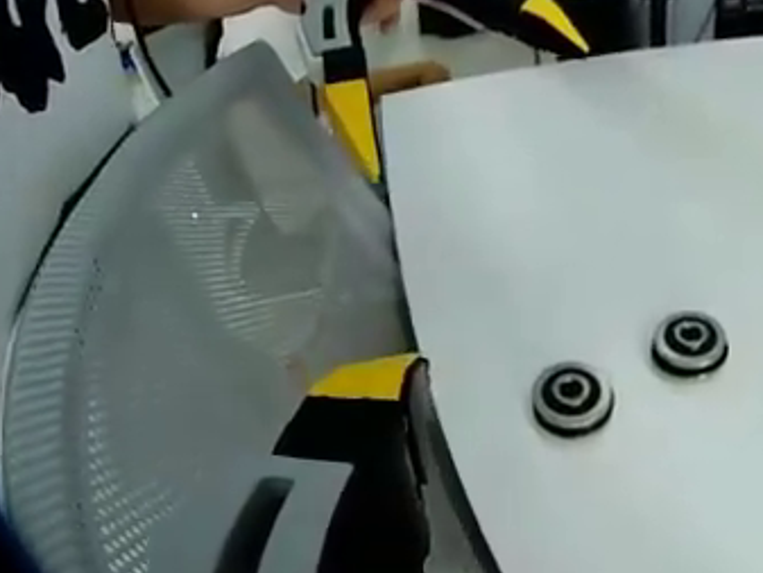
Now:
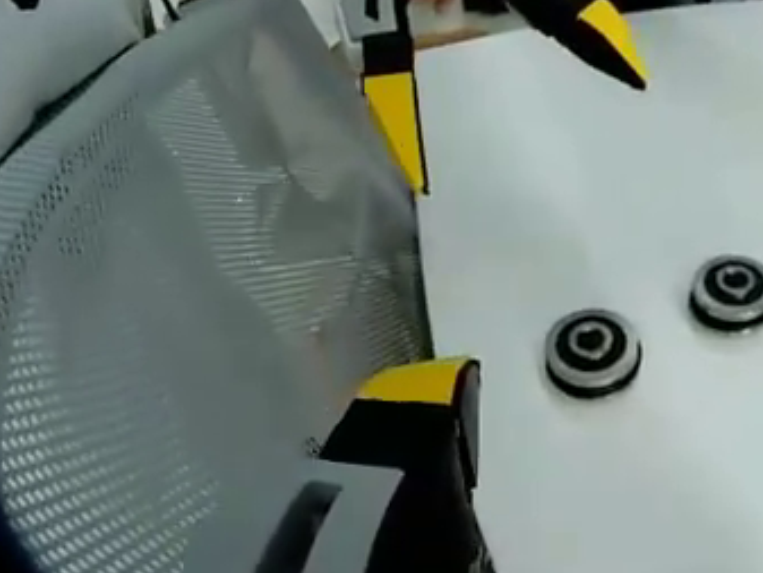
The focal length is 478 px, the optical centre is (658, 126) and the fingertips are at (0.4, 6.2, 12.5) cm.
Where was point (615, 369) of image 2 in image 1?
[593, 413]
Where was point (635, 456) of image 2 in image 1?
[615, 491]
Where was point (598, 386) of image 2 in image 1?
[579, 427]
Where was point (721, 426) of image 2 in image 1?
[684, 459]
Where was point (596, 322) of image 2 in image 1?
[574, 374]
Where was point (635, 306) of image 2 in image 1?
[603, 356]
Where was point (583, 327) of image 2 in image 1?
[563, 378]
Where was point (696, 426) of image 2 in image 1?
[663, 459]
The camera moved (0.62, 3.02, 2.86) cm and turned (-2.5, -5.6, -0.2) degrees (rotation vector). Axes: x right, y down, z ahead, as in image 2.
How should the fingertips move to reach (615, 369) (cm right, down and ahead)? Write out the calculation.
Same point in image 1: (593, 413)
Lens distortion: too large to triangulate
Depth ≈ 18.4 cm
Right of the camera ≈ -1.8 cm
Down from the camera ≈ 10.3 cm
Offset = (right, down, depth) - fingertips = (-1.8, 10.3, 18.4) - (0.4, 6.2, 12.5) = (-2.2, 4.1, 5.9) cm
Would the fingertips close on that exact spot? no
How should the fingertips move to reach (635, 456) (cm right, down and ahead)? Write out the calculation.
Same point in image 1: (615, 491)
Lens distortion: too large to triangulate
Depth ≈ 16.2 cm
Right of the camera ≈ -1.0 cm
Down from the camera ≈ 13.5 cm
Offset = (right, down, depth) - fingertips = (-1.0, 13.5, 16.2) - (0.4, 6.2, 12.5) = (-1.4, 7.3, 3.7) cm
Would the fingertips close on that exact spot? no
